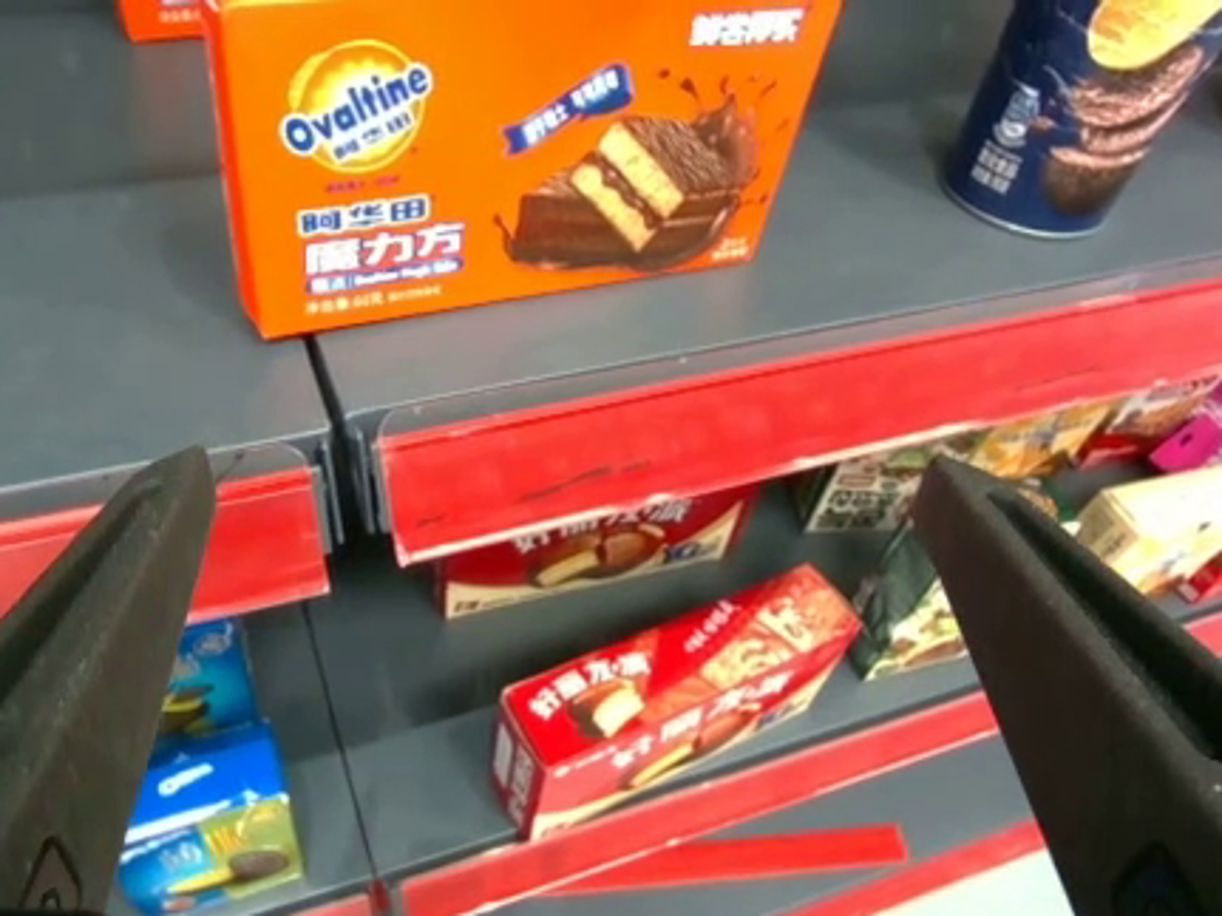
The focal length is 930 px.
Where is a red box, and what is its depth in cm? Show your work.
Pixel: (653, 704)
Edges: (493, 774), (858, 624)
Size in pixels = √((858 − 493)² + (774 − 624)²) = 395 px
Real size ≈ 24.7 cm
Depth = focal length × real size / size in pixels = 930 × 24.7 / 395 = 58.2 cm
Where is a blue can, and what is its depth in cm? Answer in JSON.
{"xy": [1098, 66], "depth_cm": 29.8}
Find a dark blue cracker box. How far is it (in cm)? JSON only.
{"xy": [211, 852], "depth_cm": 49.5}
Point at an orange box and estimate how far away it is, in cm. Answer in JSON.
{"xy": [489, 151], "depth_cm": 25.3}
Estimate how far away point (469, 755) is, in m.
0.62
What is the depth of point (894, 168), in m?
0.37
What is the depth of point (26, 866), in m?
0.07
